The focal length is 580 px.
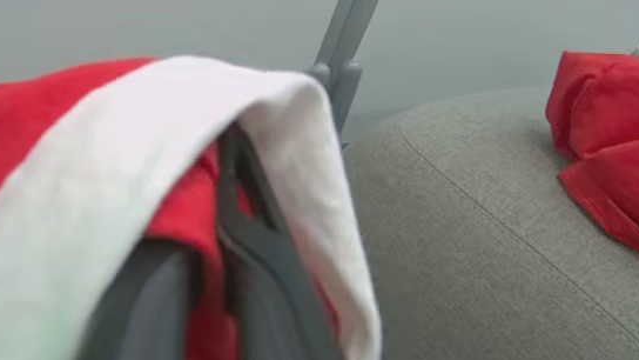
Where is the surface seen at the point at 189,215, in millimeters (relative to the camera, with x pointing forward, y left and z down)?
(77, 17, 5)

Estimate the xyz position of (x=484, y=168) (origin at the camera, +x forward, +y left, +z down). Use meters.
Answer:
(0.490, -0.127, -0.011)

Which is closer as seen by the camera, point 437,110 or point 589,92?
point 589,92

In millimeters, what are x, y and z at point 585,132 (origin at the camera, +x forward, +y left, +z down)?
(475, -195, -38)

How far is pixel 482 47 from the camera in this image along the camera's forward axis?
3.395 ft

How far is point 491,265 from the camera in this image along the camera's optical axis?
1.472 feet

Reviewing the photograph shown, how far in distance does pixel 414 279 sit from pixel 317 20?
1.277 ft

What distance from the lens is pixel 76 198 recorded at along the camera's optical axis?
0.239 feet

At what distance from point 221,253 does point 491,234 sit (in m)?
0.402

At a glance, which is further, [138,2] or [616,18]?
[616,18]

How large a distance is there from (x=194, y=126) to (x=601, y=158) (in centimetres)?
42.5

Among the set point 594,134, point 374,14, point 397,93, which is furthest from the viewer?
point 397,93

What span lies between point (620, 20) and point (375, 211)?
1.072m

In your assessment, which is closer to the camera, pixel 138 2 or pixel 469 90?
pixel 138 2

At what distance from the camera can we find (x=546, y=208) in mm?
464

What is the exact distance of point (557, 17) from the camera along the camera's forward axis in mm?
1135

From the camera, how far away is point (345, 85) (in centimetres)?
85.0

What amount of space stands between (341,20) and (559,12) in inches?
21.61

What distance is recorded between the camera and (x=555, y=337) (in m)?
0.420

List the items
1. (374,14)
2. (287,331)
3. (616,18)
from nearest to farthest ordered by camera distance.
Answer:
(287,331)
(374,14)
(616,18)

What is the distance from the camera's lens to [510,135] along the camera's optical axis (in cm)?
52.3

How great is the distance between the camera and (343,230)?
0.103 meters

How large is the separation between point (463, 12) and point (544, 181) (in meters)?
0.525
